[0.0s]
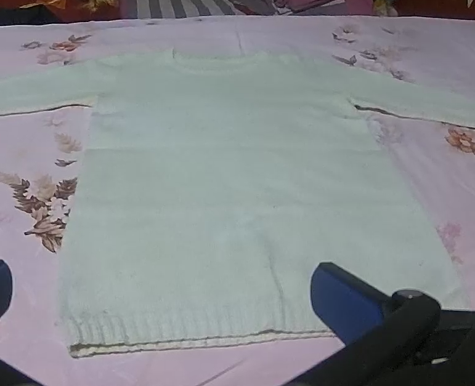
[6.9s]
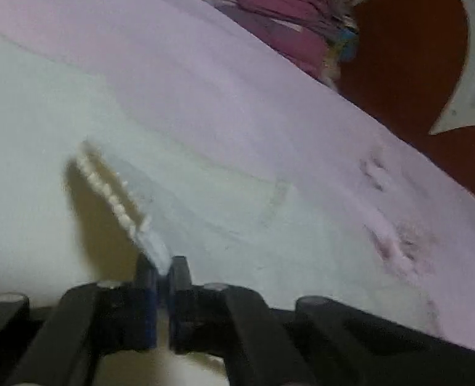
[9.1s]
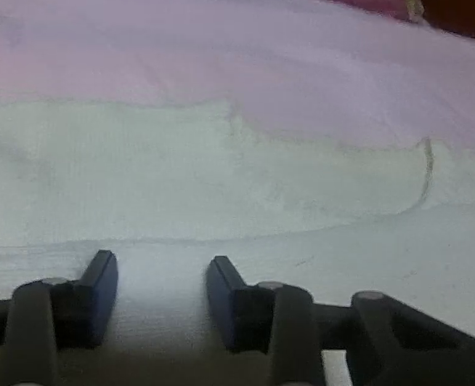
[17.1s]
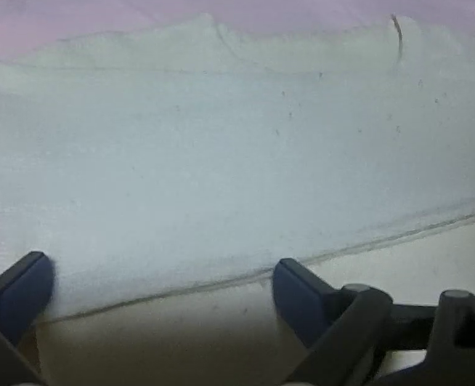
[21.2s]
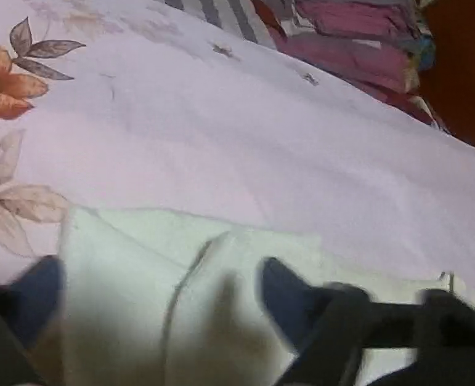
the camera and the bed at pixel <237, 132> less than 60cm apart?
yes
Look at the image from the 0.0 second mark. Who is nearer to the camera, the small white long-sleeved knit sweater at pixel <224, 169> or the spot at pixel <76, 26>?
the small white long-sleeved knit sweater at pixel <224, 169>
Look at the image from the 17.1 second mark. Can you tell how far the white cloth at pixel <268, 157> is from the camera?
~19.4cm
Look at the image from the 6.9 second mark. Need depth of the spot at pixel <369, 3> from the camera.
~156.4cm
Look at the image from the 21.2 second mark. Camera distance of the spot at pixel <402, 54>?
~132.8cm
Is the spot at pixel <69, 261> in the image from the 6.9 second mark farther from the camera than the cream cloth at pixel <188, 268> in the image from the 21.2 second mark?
no
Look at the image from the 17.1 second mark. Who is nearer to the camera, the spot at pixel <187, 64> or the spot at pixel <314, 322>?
the spot at pixel <314, 322>
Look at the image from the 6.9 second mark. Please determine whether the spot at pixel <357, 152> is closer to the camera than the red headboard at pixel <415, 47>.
yes
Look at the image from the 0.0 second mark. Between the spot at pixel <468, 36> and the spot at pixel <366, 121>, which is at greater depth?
the spot at pixel <468, 36>
